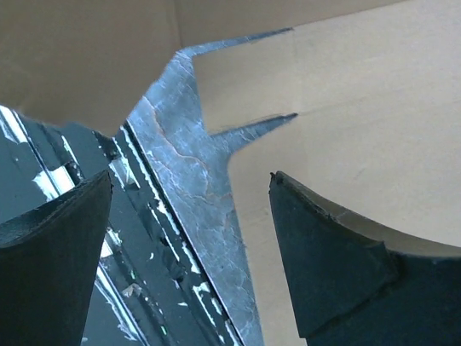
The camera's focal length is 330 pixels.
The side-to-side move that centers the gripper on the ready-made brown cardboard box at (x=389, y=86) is 0.14m to the right.
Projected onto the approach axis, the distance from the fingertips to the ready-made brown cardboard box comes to 0.09m.
